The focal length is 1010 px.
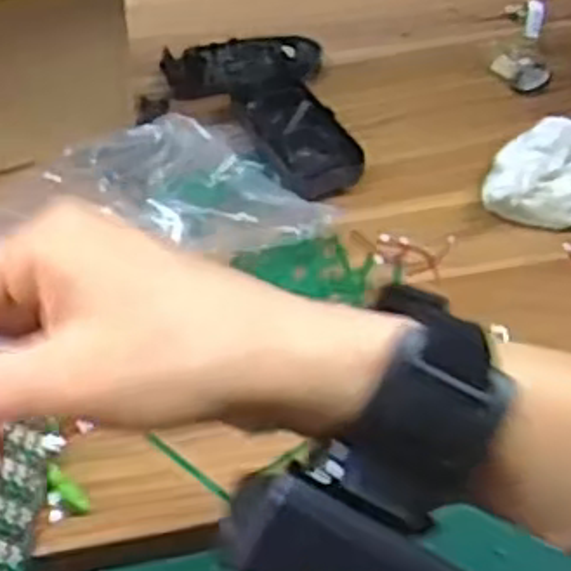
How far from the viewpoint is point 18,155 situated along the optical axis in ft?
2.096

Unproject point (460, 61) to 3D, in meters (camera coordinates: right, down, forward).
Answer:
(0.125, -0.159, 0.723)

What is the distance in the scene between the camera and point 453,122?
0.684m

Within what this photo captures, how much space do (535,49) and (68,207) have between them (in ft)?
1.690

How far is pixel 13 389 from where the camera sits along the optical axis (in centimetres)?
26.9

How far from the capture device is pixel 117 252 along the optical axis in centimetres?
27.4

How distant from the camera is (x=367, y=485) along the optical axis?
28.9cm

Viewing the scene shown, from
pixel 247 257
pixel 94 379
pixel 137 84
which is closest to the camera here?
pixel 94 379

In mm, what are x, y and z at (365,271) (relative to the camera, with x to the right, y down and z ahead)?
(46, -8, 596)

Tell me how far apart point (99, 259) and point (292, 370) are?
6.0 centimetres

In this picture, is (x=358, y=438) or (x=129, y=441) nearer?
(x=358, y=438)

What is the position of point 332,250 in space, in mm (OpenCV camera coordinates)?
(27, -21, 599)

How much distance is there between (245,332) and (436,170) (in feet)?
1.309

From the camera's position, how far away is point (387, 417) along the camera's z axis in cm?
27.7

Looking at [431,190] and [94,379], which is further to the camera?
[431,190]

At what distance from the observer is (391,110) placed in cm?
69.2

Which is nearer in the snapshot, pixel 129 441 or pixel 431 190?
pixel 129 441

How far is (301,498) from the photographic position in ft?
0.921

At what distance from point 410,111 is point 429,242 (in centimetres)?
12.7

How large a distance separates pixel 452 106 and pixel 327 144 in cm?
10.7

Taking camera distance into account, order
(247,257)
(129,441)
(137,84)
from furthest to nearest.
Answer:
1. (137,84)
2. (247,257)
3. (129,441)

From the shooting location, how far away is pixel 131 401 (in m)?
0.269

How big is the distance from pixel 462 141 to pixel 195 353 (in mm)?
438
